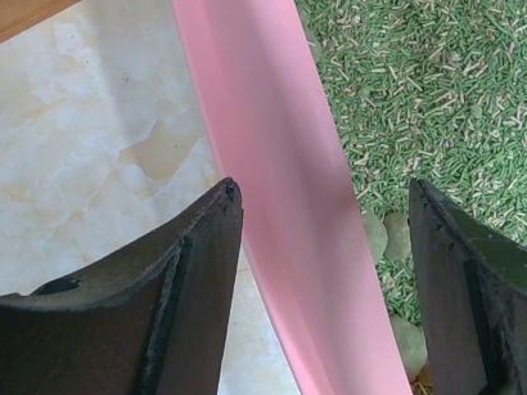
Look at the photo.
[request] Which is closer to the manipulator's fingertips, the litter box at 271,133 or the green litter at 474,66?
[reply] The litter box
